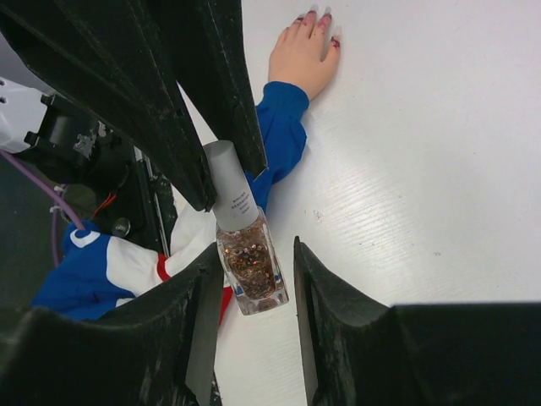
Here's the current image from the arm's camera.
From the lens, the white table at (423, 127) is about 38 centimetres away.
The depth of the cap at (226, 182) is 11 centimetres.
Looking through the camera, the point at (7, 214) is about 54 centimetres away.
